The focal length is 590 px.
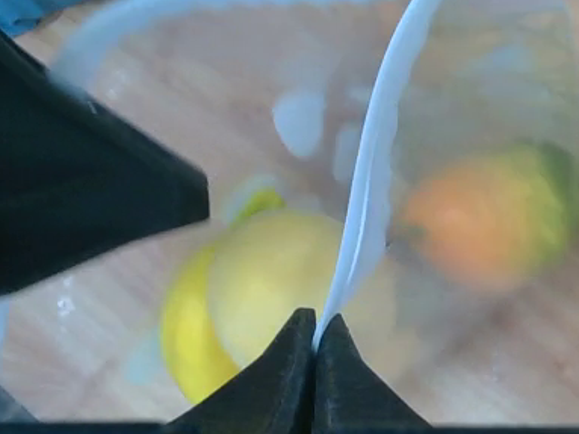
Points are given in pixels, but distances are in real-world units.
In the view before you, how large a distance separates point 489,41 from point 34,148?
33.8 centimetres

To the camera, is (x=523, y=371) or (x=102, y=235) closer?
(x=102, y=235)

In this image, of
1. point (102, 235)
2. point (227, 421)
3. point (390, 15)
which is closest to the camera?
point (227, 421)

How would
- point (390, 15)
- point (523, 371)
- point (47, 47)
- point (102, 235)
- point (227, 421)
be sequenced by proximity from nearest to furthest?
point (227, 421) < point (102, 235) < point (523, 371) < point (390, 15) < point (47, 47)

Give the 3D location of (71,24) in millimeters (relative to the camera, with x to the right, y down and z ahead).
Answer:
(-169, -150, 484)

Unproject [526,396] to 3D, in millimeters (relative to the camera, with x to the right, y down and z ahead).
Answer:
(157, 119, 370)

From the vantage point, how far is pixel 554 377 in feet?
1.207

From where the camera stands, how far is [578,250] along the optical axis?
37.8 cm

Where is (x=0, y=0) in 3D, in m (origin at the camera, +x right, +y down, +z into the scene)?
(-0.209, -0.157, 0.454)

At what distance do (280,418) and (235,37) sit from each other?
407mm

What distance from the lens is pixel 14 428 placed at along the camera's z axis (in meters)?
0.035

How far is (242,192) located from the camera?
43.2 centimetres

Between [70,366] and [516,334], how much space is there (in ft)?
1.044

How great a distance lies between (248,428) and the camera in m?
0.076

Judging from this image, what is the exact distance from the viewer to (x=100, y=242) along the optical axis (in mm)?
180

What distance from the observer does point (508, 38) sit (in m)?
0.404

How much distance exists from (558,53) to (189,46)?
0.269 m

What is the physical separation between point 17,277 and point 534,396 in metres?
0.327

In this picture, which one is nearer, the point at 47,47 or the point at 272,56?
the point at 272,56

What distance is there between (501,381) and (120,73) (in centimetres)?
35.9

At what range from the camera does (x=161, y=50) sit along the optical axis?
463 mm

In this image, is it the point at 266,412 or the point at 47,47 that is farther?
the point at 47,47

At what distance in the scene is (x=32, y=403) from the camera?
0.440 meters
